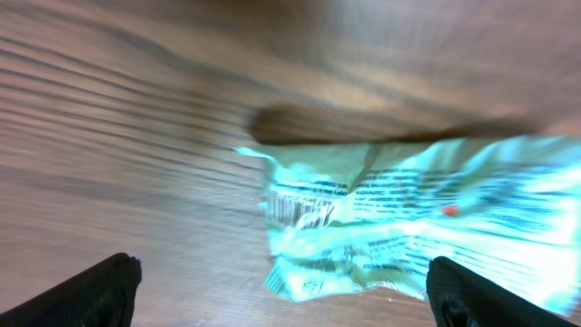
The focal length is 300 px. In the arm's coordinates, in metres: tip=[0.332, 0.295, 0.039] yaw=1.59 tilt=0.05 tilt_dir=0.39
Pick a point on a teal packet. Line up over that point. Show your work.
Teal packet: at (378, 207)
Spot straight below the gripper: (286, 221)
Error right in the image ≈ 0.037 m
Error up in the image ≈ 0.002 m
Image right, in the arm's axes = (cos(yaw), sin(yaw)) = (cos(1.59), sin(1.59)) = (-0.019, 1.000)
Image up, in the arm's axes = (-sin(yaw), cos(yaw)) = (-1.000, -0.019)
Move = error right * image right + error up * image up = 0.037 * (-0.019, 1.000) + 0.002 * (-1.000, -0.019) = (-0.003, 0.037) m
Goal = tip + move = (0.332, 0.295) + (-0.003, 0.037) = (0.329, 0.332) m
Distance to move = sqrt((-0.003)^2 + 0.037^2) = 0.037 m
Lined up already (within 0.02 m)? 0.037 >= 0.02, so no
